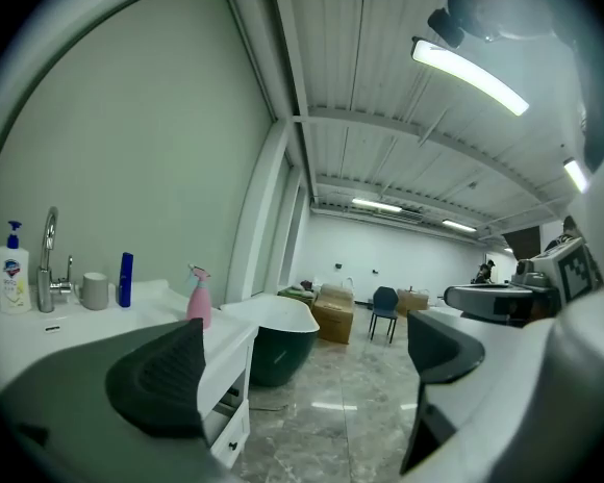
Is the surface at (410, 159) at a shallower depth than the spray bottle?
=> no
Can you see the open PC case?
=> no
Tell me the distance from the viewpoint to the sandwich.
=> can't see any sandwich
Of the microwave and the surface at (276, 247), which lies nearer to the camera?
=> microwave not found
Of the surface at (369, 269) and the surface at (416, 117), is the latter farther from the camera?
=> no
